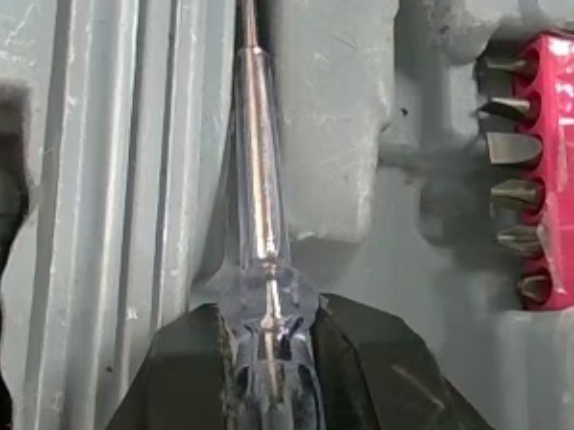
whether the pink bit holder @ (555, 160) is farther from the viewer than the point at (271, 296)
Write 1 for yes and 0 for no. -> 1
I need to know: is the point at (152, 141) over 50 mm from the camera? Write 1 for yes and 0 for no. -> 1
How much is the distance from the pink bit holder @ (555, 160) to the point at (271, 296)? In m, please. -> 0.058 m
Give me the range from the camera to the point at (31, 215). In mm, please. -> 99 mm
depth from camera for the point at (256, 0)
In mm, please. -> 122 mm
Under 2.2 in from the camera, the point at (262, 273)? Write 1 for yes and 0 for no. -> 0
